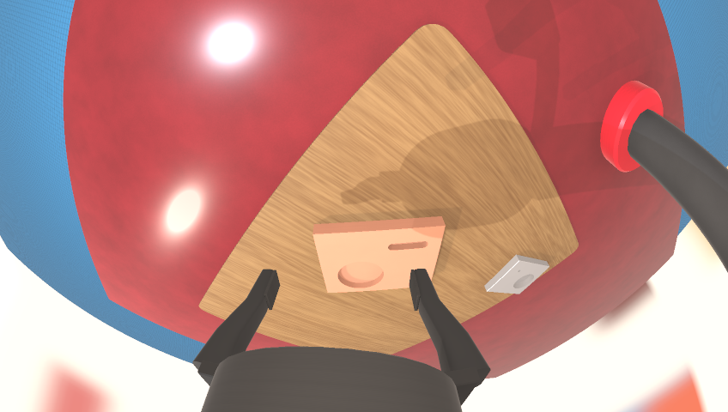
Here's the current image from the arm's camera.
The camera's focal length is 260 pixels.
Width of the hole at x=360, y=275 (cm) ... 4.3
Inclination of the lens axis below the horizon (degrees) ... 50
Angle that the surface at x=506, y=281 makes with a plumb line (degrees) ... 89
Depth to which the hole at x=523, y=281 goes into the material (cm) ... 0.8
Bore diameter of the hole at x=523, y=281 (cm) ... 3.0
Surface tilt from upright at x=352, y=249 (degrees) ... 90
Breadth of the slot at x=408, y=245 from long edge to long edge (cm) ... 0.8
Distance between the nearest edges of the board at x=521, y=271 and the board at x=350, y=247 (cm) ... 8.8
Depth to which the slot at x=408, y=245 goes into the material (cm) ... 0.6
